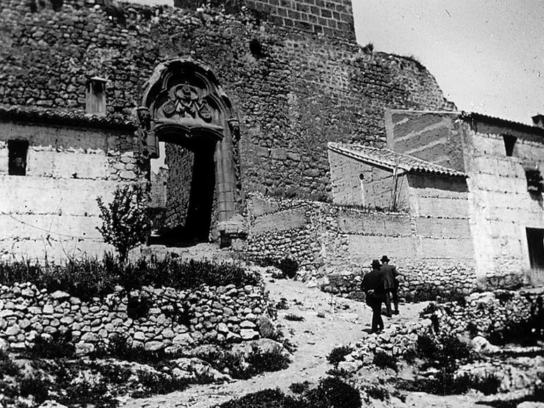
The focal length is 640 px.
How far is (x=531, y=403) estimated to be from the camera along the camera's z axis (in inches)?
377

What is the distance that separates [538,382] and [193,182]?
1499cm

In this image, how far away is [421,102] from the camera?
26.0 metres

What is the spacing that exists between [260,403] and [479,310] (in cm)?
632

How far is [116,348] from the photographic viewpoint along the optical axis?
11742 mm

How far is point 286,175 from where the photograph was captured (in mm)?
22064

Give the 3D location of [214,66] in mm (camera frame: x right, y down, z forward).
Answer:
(-1938, -4588, 21526)

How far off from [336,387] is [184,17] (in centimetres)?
1482

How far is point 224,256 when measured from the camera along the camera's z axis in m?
19.5

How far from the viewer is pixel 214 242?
67.5ft

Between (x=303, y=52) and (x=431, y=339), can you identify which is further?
(x=303, y=52)

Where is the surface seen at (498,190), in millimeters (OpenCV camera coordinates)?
(7951, -477, 22584)

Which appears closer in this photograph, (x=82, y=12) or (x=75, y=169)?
(x=75, y=169)

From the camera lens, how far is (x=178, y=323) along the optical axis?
12.8 metres

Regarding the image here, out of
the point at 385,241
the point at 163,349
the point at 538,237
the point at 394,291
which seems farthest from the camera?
the point at 538,237

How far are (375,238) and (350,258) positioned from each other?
115 centimetres

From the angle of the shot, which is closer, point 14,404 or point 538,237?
point 14,404

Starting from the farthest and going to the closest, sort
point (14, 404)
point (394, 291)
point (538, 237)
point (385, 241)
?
point (538, 237) > point (385, 241) > point (394, 291) > point (14, 404)

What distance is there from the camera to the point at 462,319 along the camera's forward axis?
1392 centimetres

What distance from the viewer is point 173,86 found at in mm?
20523

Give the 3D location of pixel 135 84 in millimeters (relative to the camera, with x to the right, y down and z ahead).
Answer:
(-4239, -3706, 20035)

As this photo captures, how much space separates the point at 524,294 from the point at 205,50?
12828mm

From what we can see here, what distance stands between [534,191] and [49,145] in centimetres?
1680
